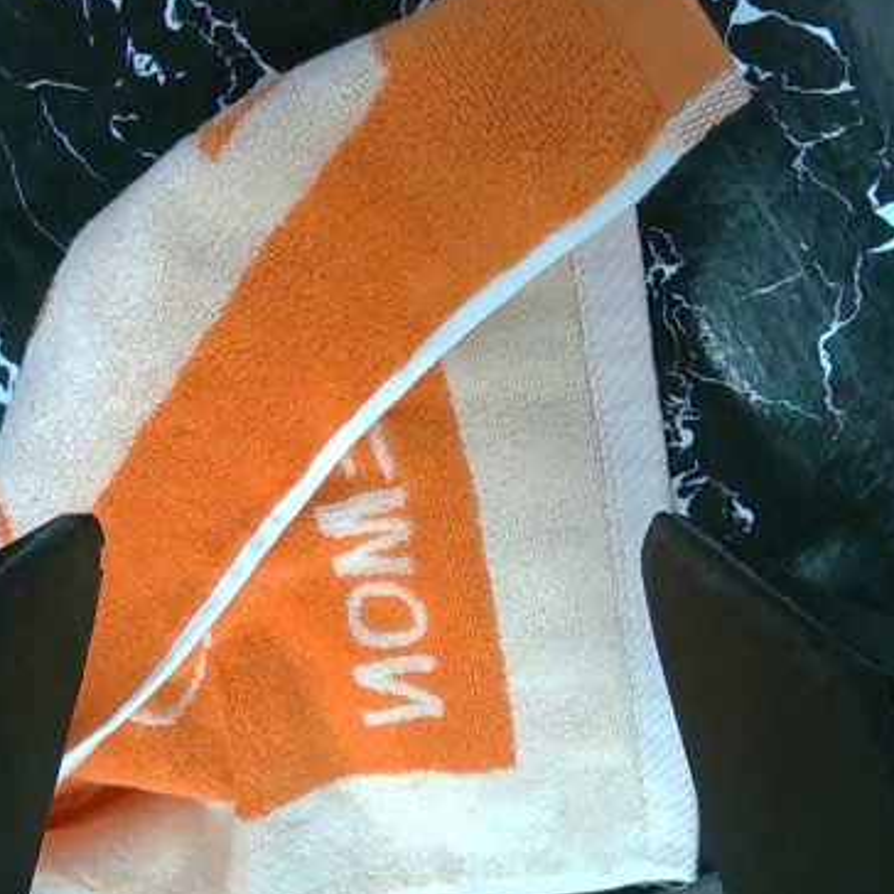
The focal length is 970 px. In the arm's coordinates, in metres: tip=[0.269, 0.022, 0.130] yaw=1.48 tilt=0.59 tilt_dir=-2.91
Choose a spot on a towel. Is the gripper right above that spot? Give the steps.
Towel: pixel (337, 381)
Spot straight below the gripper: (462, 349)
Gap right in the image ≈ -0.029 m
Gap up in the image ≈ -0.005 m
Image right, in the arm's axes = (cos(yaw), sin(yaw)) = (cos(1.48), sin(1.48)) = (0.091, 0.996)
Image up, in the arm's axes = (-sin(yaw), cos(yaw)) = (-0.996, 0.091)
Move = gap right · image right + gap up · image up = -0.029 · (0.091, 0.996) + (-0.005) · (-0.996, 0.091) = (0.002, -0.029) m
Target = tip + move = (0.269, 0.022) + (0.002, -0.029) = (0.271, -0.007) m
Distance to move = √(0.002² + (-0.029)²) = 0.029 m
Lined up (within 0.02 m)? 0.029 ≥ 0.02, so no
